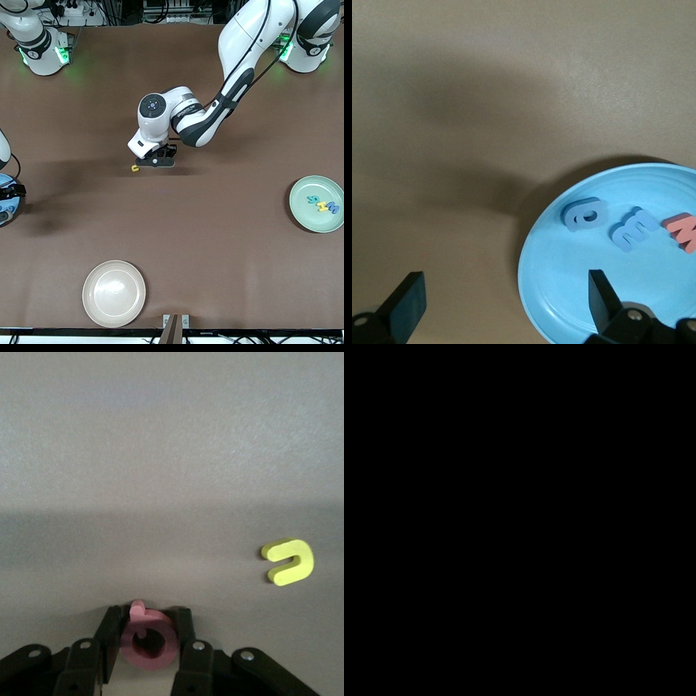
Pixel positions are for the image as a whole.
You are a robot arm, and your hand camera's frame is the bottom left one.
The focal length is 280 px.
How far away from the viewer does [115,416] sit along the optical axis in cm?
14.0

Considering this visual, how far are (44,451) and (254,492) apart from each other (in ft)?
0.365

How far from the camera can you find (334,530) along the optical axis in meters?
0.154

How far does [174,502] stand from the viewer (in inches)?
5.80

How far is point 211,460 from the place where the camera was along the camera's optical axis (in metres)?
0.146

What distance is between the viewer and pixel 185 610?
153 mm

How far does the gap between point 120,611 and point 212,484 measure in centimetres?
8.6

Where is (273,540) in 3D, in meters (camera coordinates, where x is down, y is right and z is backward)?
(0.009, 0.056, -0.153)

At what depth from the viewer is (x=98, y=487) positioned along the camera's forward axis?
145mm

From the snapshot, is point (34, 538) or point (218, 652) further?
point (34, 538)

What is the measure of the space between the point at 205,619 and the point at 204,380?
12.7cm

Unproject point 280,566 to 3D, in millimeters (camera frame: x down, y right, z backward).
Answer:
(23, 59, -152)

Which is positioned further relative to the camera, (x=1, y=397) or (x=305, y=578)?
(x=305, y=578)

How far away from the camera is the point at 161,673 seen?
16.0 cm

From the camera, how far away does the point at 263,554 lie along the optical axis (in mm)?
149
